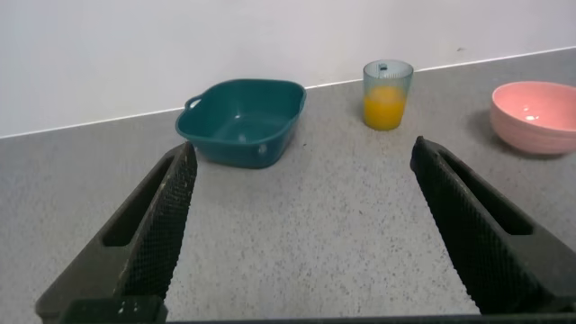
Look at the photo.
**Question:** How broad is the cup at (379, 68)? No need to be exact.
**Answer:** 7 cm.

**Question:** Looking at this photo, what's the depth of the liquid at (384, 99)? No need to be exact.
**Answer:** 51 cm.

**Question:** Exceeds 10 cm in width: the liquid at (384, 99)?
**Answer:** No.

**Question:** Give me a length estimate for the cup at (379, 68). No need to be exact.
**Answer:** 13 cm.

